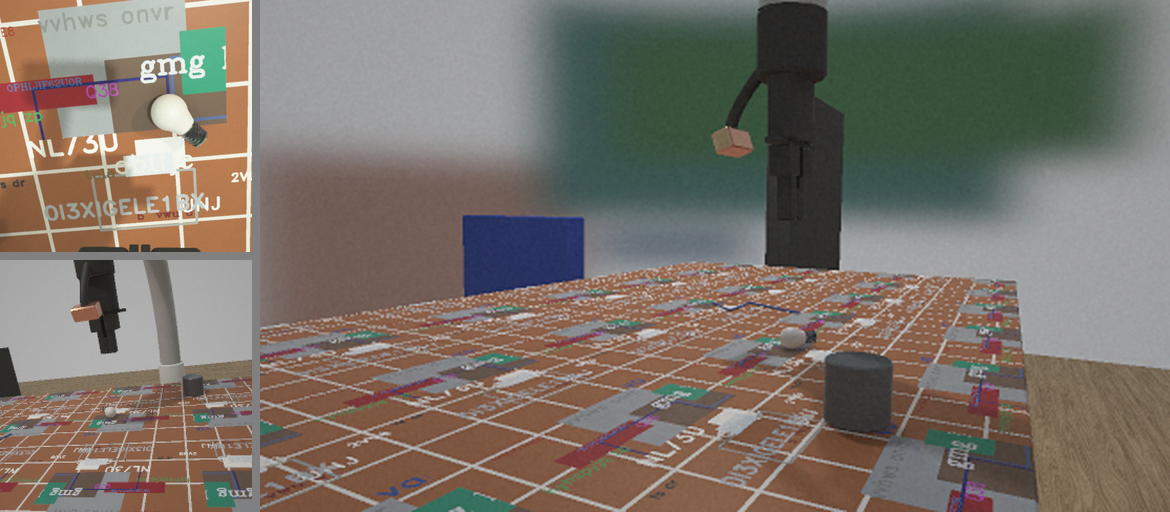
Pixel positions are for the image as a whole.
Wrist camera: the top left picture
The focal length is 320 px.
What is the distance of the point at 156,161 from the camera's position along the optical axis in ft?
0.769

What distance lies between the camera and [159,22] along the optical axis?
0.201 metres

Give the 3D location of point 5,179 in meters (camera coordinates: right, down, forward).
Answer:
(-0.090, 0.040, 0.246)

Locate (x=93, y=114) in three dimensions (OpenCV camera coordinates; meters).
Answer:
(-0.022, -0.008, 0.224)

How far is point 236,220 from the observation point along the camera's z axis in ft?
0.814

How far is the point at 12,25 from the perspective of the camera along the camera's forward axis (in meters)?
0.207

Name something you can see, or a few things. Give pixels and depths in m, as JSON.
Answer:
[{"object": "bulb", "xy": [177, 119], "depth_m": 0.198}]

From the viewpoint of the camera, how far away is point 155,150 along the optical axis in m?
0.231

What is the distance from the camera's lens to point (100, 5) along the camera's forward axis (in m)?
0.200

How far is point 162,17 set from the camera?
0.200m

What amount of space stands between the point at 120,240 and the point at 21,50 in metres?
0.163

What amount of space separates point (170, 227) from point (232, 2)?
0.170 metres

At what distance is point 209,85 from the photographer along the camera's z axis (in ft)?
0.699
